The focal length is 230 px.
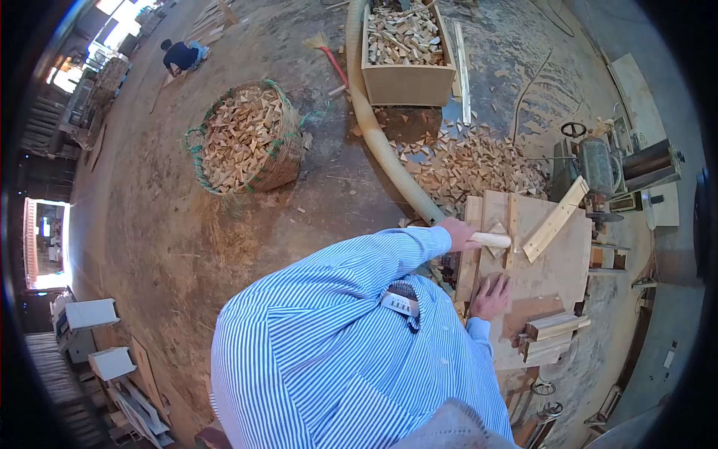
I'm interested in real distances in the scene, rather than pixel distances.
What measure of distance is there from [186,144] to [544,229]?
6.496 ft

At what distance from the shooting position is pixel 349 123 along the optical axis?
5.349 feet

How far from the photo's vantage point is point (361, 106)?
58.15 inches

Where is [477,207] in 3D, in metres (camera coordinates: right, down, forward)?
(0.373, -0.060, 0.669)

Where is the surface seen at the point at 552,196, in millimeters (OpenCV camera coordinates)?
(1250, -194, 1108)

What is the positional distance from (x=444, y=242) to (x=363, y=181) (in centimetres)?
107.3

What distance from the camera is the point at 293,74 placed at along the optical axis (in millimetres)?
1722

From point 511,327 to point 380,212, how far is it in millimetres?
1096

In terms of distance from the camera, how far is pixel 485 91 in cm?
147.0

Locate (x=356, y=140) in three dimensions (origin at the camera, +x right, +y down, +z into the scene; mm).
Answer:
(-30, -627, 1600)

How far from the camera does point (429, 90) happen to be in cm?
131.4

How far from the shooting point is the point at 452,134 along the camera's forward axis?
1.478 m

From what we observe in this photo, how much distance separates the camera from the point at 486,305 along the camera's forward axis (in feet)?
1.888

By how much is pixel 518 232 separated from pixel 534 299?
0.246 m

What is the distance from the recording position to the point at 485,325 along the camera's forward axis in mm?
566

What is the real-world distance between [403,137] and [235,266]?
165.9 centimetres

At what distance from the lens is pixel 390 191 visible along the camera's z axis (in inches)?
60.41

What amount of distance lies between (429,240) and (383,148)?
3.742ft
